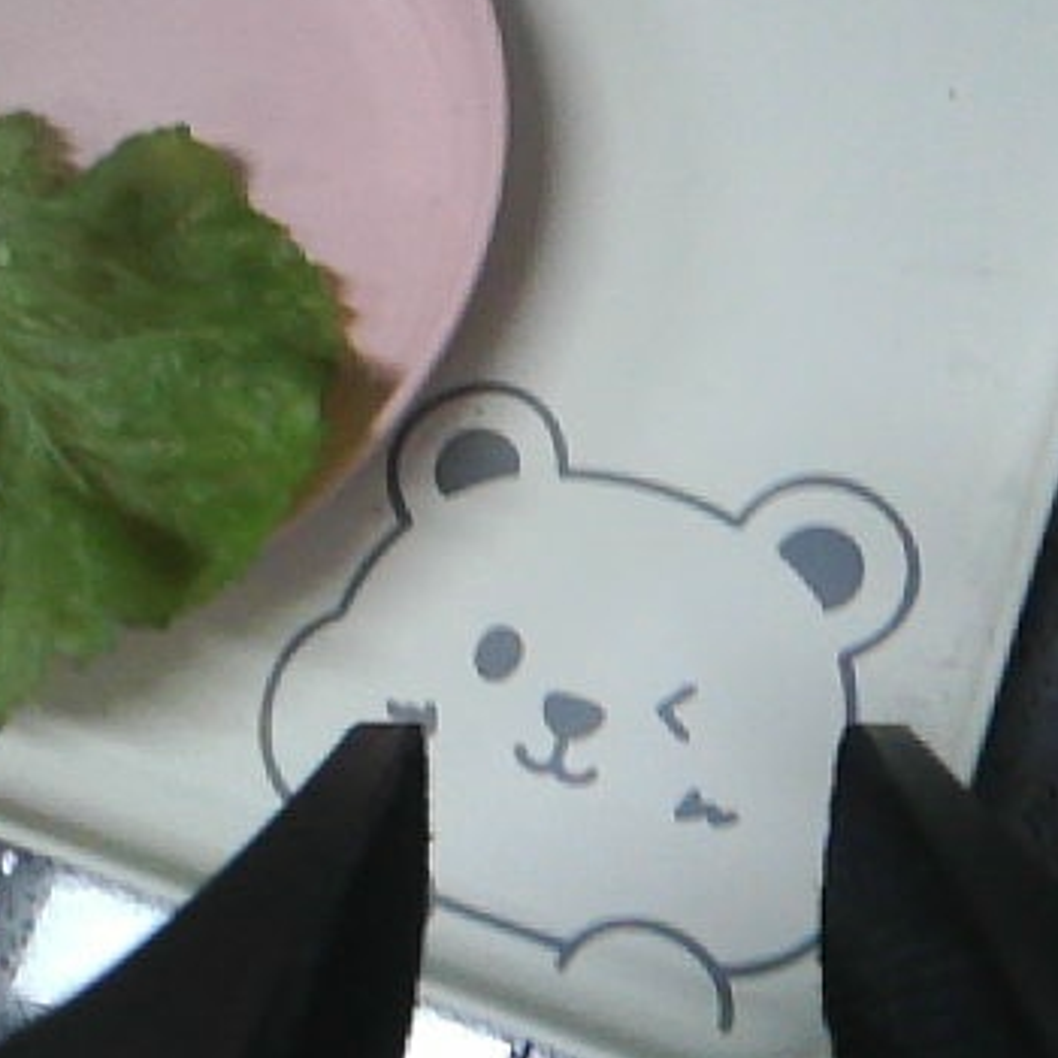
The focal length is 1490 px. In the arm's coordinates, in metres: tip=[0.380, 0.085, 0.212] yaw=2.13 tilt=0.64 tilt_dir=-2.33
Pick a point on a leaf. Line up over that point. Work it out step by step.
Leaf: pixel (34, 421)
Spot straight below the gripper: (769, 839)
Offset right in the image ≈ -0.131 m
Offset up in the image ≈ 0.071 m
Image right, in the arm's axes = (cos(yaw), sin(yaw)) = (cos(2.13), sin(2.13)) = (-0.531, 0.848)
Image up, in the arm's axes = (-sin(yaw), cos(yaw)) = (-0.848, -0.531)
Move = offset right × image right + offset up × image up = -0.131 × (-0.531, 0.848) + 0.071 × (-0.848, -0.531) = (0.009, -0.149) m
New position = tip + move = (0.380, 0.085) + (0.009, -0.149) = (0.389, -0.064) m
Length of the move = √(0.009² + (-0.149)²) = 0.149 m
Lined up before the move (within 0.02 m)? 0.149 ≥ 0.02, so no
